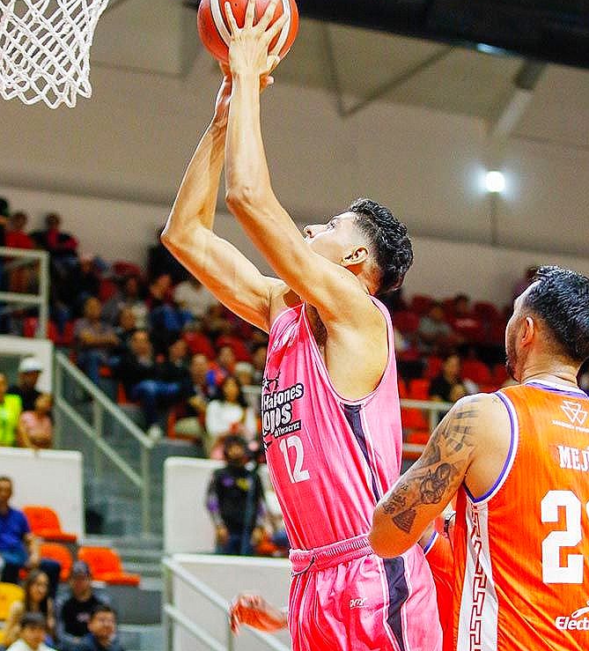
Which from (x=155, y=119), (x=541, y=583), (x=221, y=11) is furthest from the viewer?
(x=155, y=119)

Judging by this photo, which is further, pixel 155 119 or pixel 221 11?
pixel 155 119

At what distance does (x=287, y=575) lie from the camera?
12.1 m

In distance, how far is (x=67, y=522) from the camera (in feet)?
42.3

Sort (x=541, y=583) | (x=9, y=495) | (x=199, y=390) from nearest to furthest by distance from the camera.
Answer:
1. (x=541, y=583)
2. (x=9, y=495)
3. (x=199, y=390)

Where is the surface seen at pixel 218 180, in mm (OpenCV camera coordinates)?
(-245, -469, 4385)

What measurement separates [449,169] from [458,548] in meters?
17.6

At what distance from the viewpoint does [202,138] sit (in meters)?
4.37

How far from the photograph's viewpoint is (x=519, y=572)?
3323 mm

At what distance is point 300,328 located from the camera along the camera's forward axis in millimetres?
3926

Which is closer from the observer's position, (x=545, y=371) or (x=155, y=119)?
(x=545, y=371)

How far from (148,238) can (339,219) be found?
14698 mm

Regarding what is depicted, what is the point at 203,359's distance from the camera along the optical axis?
1481 cm

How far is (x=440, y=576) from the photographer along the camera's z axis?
400 centimetres

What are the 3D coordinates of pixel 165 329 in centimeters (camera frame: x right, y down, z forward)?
(-153, 5, 1602)

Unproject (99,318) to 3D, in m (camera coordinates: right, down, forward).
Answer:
(-2.32, -0.08, 16.10)

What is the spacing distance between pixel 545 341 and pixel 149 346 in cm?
1204

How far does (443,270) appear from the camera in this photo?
20.4 m

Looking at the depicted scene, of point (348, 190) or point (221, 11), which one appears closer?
point (221, 11)

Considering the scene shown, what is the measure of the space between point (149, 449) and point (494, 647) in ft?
35.3

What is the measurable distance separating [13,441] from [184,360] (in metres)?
2.93

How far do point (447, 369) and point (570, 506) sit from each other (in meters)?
13.5

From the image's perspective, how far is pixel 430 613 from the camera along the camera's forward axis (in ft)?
12.2
